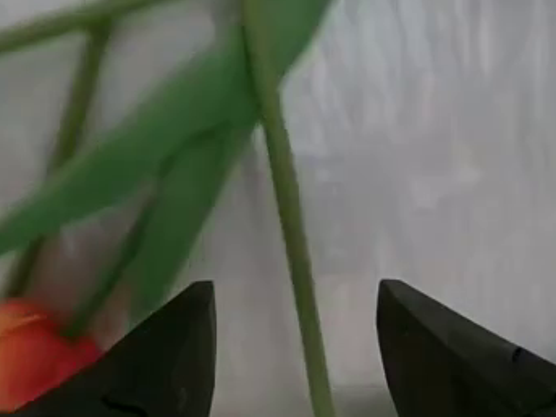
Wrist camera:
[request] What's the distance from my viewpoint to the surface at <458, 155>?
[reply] 134 millimeters.
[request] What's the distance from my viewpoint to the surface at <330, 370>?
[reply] 137 millimeters.
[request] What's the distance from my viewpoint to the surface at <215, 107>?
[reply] 110 millimeters.
